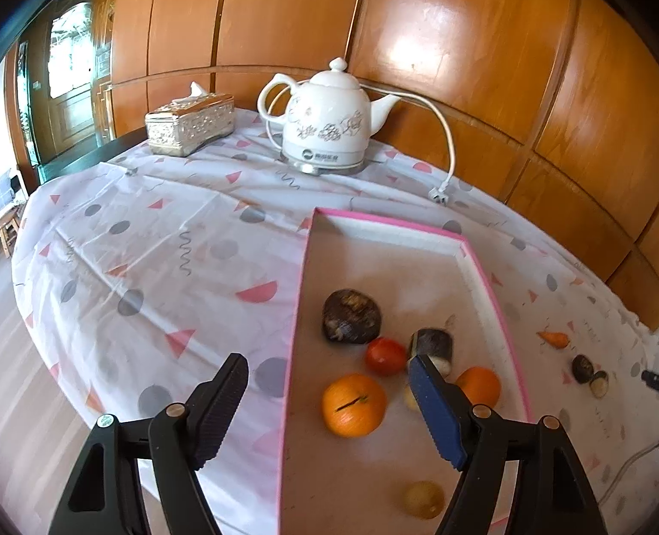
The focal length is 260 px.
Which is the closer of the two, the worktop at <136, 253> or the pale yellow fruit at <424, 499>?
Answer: pale yellow fruit
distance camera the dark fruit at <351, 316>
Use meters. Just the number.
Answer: 0.190
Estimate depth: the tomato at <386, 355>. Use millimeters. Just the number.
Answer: 175
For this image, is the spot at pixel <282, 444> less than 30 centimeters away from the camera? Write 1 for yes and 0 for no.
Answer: 1
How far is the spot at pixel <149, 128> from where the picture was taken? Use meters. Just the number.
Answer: 0.389
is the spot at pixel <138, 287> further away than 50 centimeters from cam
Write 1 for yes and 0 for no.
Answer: 0
